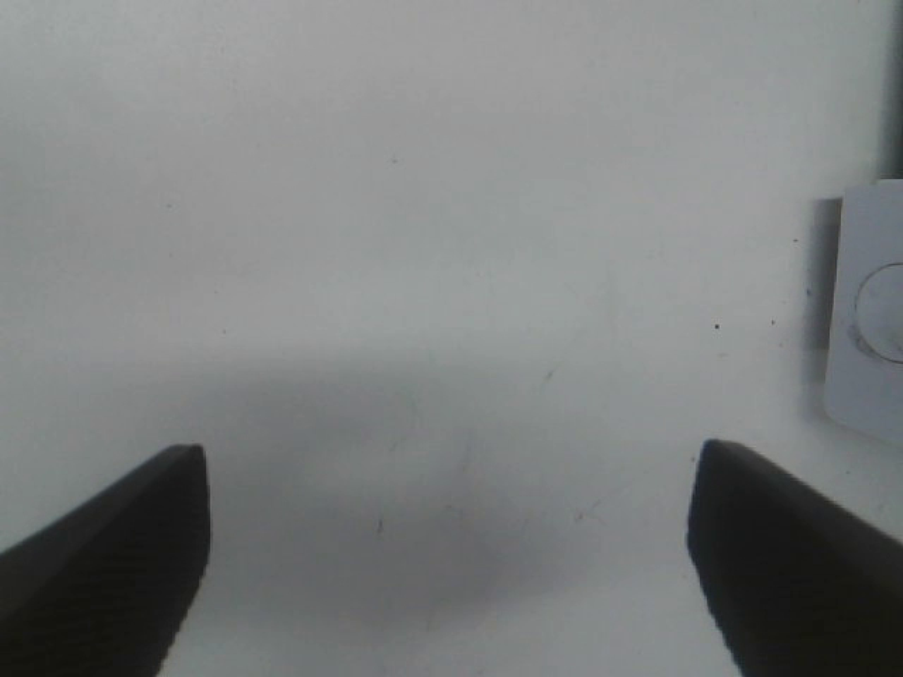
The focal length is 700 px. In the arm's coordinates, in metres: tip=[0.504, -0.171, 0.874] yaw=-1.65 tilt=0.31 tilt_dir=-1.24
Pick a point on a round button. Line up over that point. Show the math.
Round button: at (879, 302)
Where the gripper would land: (336, 319)
Gap right in the image ≈ 0.193 m
Gap up in the image ≈ 0.002 m
Image right, in the arm's axes = (cos(yaw), sin(yaw)) = (cos(-1.65), sin(-1.65)) = (-0.079, -0.997)
Image up, in the arm's axes = (-sin(yaw), cos(yaw)) = (0.997, -0.079)
Move = gap right * image right + gap up * image up = 0.193 * (-0.079, -0.997) + 0.002 * (0.997, -0.079) = (-0.013, -0.193) m
Target = tip + move = (0.504, -0.171) + (-0.013, -0.193) = (0.491, -0.364) m
Length of the move = sqrt((-0.013)^2 + (-0.193)^2) = 0.193 m
Lined up to begin with (within 0.02 m)? 0.193 >= 0.02, so no
